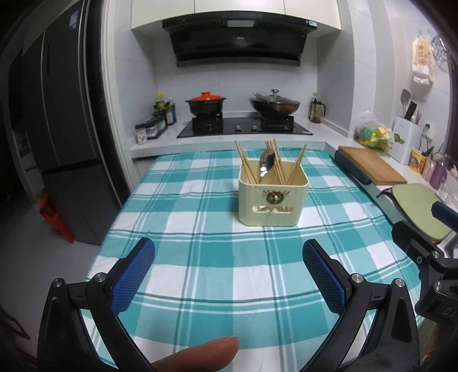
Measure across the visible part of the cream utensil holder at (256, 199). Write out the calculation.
Physical span ≈ 15.3 cm
Edge pixels: (238, 194), (305, 197)
Apparent span = √((305 − 238)² + (197 − 194)²) = 67 px
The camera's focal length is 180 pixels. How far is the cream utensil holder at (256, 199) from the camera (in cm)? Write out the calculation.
Distance from the camera = focal length × physical span / apparent span = 180 × 15.3 / 67 = 41.1 cm
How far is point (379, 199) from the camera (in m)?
0.423
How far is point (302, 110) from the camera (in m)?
1.233
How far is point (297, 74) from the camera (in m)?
1.065
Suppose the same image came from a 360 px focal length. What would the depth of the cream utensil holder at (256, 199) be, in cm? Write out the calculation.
Distance from the camera = focal length × physical span / apparent span = 360 × 15.3 / 67 = 82.2 cm
